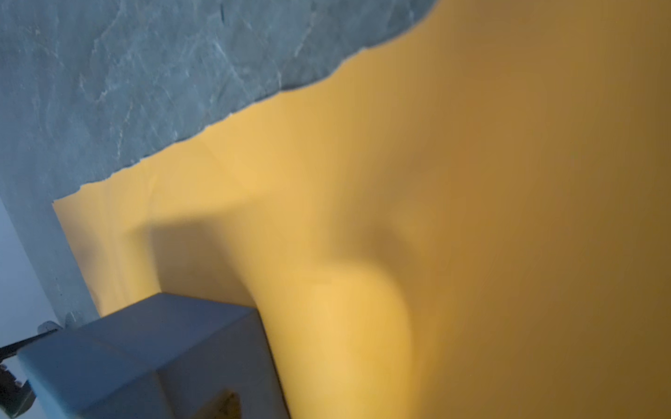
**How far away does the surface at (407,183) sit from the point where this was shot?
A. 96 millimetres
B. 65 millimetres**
A.

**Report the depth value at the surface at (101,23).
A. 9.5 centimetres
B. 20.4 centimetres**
B.

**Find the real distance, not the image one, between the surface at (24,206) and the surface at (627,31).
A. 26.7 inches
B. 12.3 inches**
A.

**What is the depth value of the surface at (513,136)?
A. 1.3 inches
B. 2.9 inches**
B.

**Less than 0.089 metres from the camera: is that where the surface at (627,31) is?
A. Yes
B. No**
A.

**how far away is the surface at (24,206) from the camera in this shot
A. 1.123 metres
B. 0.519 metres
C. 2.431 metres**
B.

